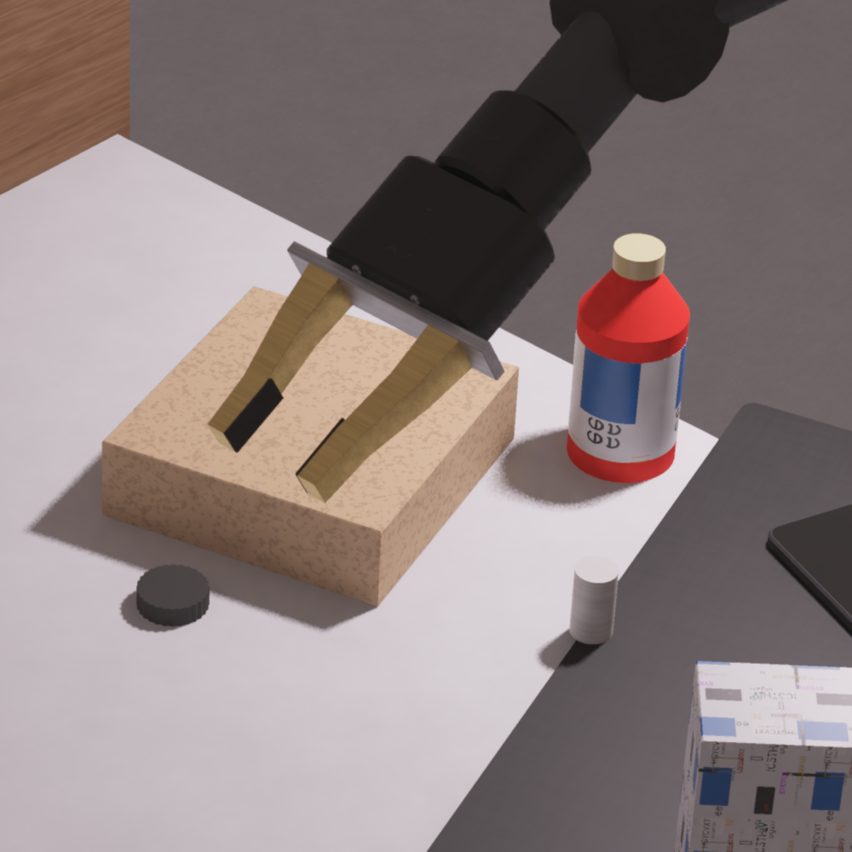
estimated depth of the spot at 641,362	2.11 m
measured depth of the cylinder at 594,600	2.02 m
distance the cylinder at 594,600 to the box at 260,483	0.20 m
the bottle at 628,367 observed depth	2.12 m
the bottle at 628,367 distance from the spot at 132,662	0.34 m
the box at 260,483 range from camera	2.06 m
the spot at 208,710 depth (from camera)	1.98 m
